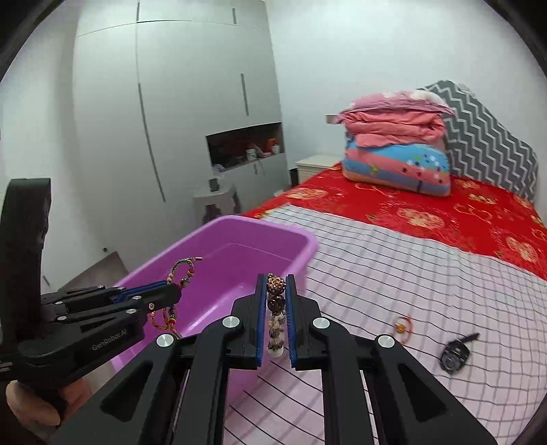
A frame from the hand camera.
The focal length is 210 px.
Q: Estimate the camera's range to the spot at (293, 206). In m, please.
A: 0.919m, roughly.
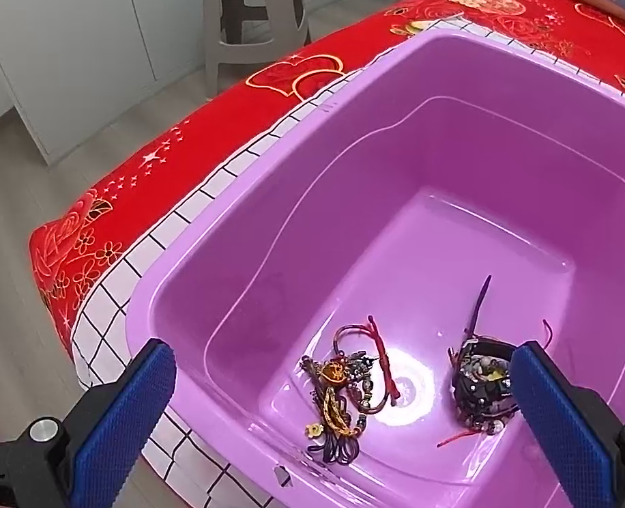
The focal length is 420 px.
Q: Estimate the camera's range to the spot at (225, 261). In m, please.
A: 0.228m, roughly.
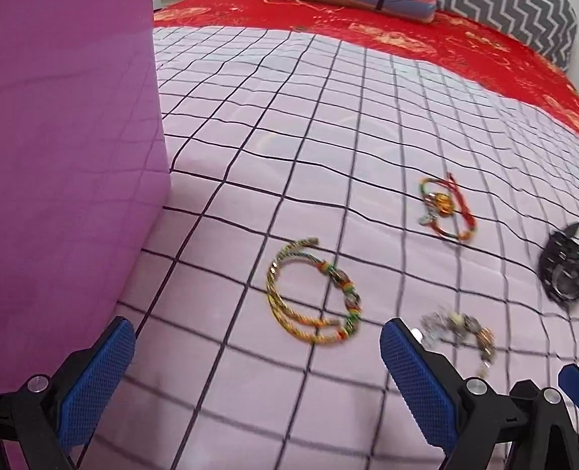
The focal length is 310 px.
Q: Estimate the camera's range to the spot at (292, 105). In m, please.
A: 0.309m, roughly.
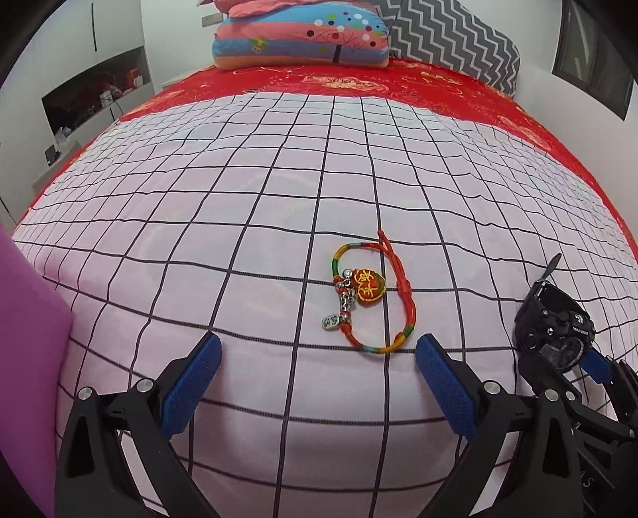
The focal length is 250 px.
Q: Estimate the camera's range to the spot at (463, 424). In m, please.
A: 0.059m, roughly.
